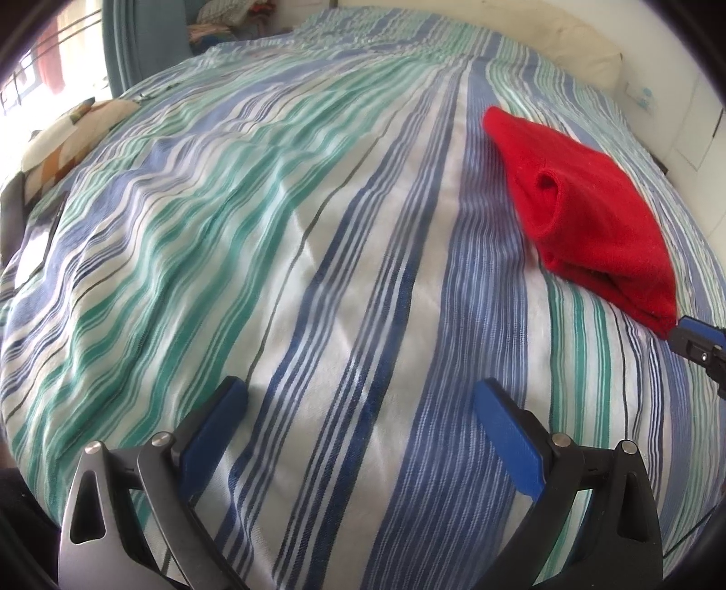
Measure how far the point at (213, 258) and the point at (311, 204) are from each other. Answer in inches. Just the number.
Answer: 2.5
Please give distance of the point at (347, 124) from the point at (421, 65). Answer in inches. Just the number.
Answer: 17.1
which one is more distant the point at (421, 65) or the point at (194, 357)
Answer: point at (421, 65)
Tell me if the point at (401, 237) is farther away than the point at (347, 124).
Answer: No
